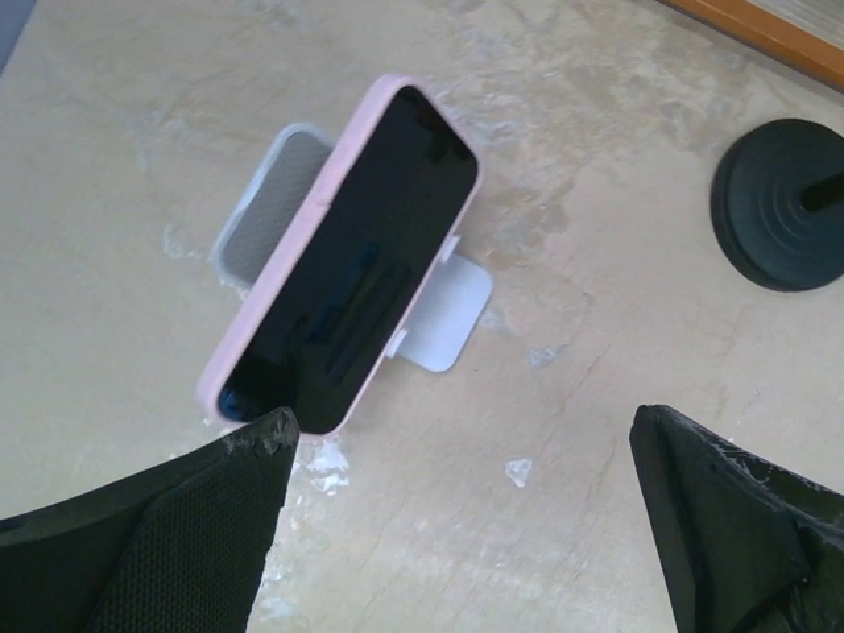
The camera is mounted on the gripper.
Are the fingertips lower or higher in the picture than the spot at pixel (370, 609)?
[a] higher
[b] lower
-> a
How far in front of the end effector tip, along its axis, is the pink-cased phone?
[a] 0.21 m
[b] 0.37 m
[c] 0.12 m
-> c
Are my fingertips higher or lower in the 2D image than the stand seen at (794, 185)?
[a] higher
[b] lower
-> b
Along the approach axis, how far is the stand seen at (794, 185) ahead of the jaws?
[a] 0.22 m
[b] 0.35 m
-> a
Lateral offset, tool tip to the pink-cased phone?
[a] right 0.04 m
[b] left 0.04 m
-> b
